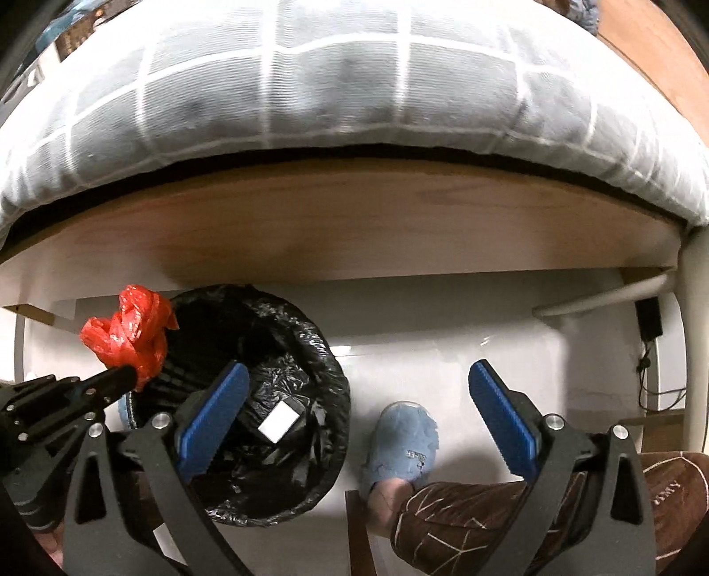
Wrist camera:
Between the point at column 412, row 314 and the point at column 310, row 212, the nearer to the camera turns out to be the point at column 310, row 212.
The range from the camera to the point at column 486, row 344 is 21.2 inches.
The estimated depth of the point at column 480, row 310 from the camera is 22.0 inches.
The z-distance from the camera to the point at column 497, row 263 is 11.2 inches.
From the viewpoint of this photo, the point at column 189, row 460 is 2.2 inches away.
